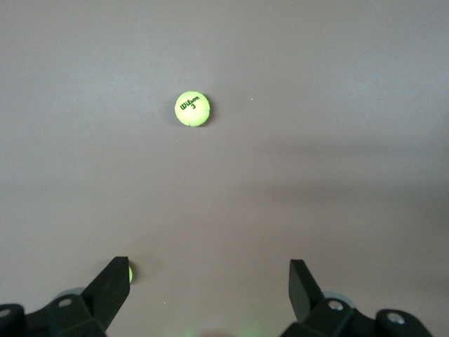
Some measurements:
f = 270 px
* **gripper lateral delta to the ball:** Left: 2.2 inches.
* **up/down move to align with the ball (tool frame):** Up: 5.9 inches.
